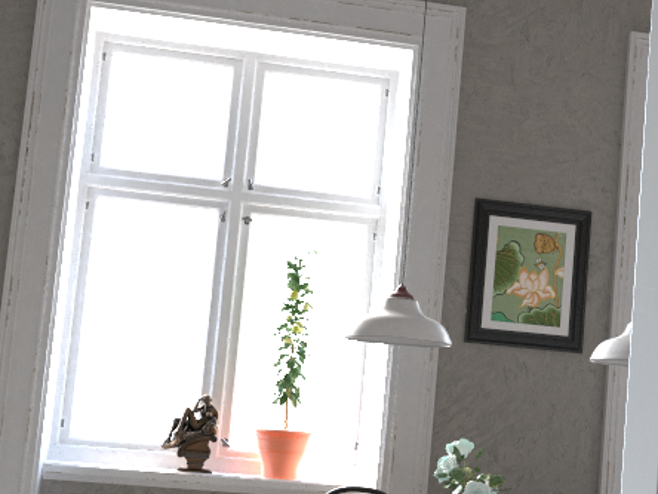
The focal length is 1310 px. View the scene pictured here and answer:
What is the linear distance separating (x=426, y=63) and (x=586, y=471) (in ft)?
6.12

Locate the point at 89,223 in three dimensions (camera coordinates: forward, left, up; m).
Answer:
(5.78, 1.03, 0.10)

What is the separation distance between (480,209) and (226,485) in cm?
158

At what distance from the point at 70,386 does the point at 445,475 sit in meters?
1.99

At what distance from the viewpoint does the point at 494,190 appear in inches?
221

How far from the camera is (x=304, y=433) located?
5537 mm

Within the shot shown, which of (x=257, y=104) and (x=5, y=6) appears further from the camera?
(x=257, y=104)

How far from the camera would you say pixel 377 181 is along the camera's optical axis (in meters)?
5.95

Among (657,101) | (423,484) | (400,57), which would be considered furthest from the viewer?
(400,57)

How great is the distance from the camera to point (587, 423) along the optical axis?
5.53m

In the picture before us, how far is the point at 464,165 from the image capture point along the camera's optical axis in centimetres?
560

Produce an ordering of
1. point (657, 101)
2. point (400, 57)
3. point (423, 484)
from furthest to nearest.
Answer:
point (400, 57) → point (423, 484) → point (657, 101)

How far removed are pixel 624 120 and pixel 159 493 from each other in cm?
255

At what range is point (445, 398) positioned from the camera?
5469mm

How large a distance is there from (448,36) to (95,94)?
5.10 ft

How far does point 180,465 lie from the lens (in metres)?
5.67

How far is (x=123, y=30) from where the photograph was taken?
579cm

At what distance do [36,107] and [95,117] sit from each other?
0.47 m

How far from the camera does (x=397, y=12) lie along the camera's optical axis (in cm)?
562

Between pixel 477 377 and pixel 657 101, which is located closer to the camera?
pixel 657 101

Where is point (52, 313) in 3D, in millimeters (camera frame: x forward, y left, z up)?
(5323, 1096, -267)

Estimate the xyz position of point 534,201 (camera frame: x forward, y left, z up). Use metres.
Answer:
(5.62, -0.89, 0.20)

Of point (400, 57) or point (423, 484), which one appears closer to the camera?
point (423, 484)
